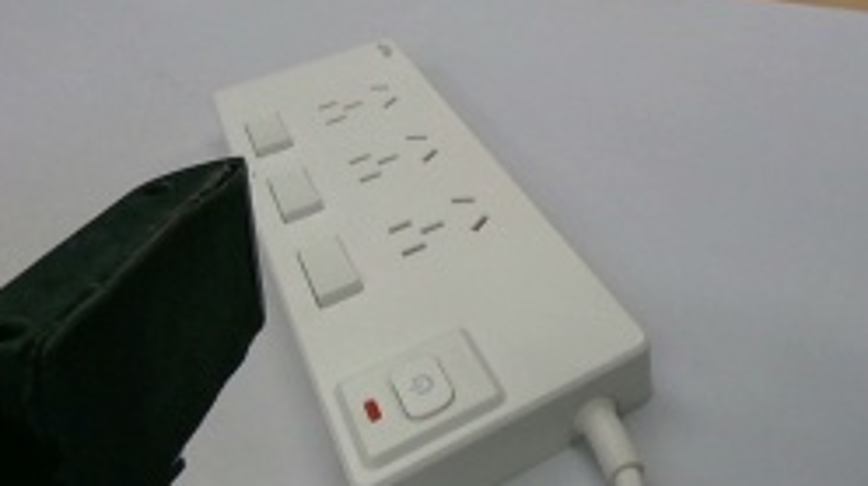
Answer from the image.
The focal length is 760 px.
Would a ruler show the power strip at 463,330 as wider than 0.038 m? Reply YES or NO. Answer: YES
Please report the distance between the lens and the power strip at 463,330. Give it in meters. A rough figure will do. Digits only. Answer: 0.21
